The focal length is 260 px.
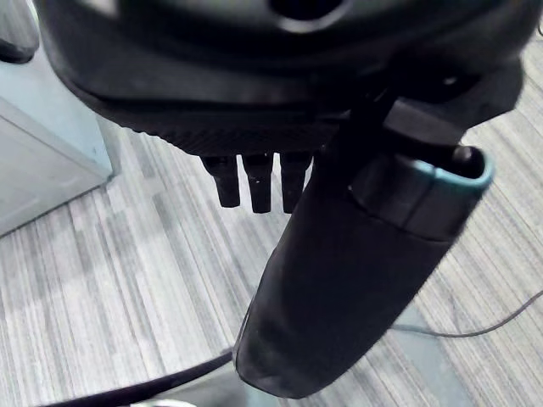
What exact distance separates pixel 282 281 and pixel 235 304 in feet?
2.13

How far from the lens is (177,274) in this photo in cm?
72.2

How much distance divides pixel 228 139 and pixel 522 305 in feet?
2.75

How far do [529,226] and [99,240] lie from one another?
121.8 centimetres

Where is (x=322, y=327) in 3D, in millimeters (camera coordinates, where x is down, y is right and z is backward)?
(35, 12, -78)

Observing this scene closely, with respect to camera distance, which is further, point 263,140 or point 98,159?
point 98,159

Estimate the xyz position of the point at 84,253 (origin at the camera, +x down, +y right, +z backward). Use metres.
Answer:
(0.123, -0.615, -0.793)

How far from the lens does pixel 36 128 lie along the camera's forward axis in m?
0.65

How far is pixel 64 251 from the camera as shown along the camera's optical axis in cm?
80.4

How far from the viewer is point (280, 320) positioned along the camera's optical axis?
0.278 feet

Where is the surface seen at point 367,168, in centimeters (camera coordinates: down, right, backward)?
(-0.9, 1.7, -5.3)

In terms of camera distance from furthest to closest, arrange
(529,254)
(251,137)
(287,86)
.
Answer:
(529,254)
(251,137)
(287,86)

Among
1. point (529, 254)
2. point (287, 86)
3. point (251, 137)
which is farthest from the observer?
point (529, 254)

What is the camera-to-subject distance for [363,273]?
0.06 meters

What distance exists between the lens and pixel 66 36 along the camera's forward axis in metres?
0.04

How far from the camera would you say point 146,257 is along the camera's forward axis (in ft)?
2.47

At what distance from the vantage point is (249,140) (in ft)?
0.25

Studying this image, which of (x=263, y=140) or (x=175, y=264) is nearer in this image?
(x=263, y=140)

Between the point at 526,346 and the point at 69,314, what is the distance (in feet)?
3.94

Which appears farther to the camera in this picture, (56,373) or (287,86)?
(56,373)

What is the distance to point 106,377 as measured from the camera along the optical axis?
67.1 centimetres

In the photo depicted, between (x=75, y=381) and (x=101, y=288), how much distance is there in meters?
0.24

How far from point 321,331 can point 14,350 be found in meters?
1.11
